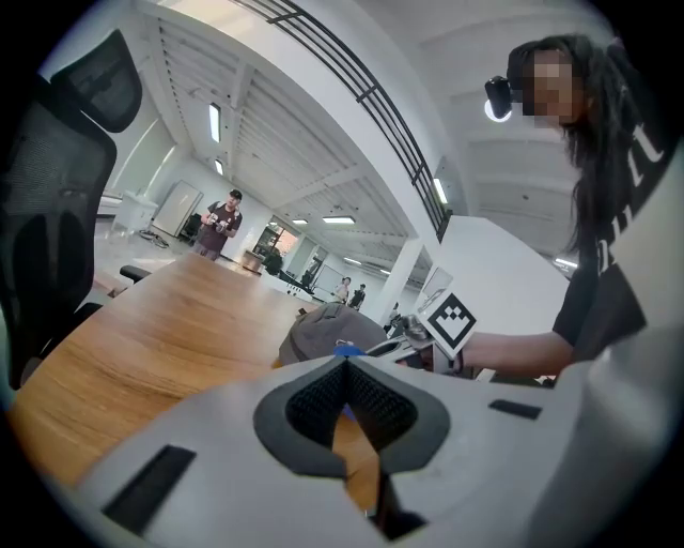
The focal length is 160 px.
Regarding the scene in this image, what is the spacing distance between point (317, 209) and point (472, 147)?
4018 mm

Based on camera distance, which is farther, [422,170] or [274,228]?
[274,228]

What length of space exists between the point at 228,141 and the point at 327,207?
9.264ft

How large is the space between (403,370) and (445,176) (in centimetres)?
473.9

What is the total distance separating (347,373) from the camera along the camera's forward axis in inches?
3.92

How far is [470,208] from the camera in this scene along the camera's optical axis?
3.65m

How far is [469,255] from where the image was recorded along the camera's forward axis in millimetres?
2755

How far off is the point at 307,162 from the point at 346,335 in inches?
121.56

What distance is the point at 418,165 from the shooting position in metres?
2.44

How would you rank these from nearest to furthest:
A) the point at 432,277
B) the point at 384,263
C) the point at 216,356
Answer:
the point at 216,356, the point at 432,277, the point at 384,263

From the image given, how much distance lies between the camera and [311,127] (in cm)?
173.1

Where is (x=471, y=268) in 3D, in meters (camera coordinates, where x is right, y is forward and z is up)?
(2.444, 2.643, 0.134)

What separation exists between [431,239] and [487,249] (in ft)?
3.86

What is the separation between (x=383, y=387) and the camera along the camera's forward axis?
0.07m

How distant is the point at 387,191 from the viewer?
2.05 meters

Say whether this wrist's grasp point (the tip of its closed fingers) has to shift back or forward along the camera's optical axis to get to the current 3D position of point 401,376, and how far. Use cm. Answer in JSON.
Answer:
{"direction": "back", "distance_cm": 3.3}

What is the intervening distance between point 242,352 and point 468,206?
5349 mm

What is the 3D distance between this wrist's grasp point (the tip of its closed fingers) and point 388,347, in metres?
0.17

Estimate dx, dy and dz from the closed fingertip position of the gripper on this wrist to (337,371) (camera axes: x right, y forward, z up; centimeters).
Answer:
(-1.3, -1.7, -0.8)

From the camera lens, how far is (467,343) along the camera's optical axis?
0.598 feet

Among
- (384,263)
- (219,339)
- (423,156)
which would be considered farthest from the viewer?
(384,263)

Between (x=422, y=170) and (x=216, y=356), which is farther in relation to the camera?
(x=422, y=170)

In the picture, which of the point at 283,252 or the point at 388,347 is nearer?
the point at 388,347

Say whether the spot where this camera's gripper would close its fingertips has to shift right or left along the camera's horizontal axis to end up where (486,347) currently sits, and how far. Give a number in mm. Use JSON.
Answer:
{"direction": "right", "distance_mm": 194}

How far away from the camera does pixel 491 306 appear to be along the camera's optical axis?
7.187 feet

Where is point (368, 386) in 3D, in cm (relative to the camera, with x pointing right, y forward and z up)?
(1.3, 7.9, -6.2)

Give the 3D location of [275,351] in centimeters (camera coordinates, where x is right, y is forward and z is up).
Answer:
(-16.6, 34.7, -18.3)
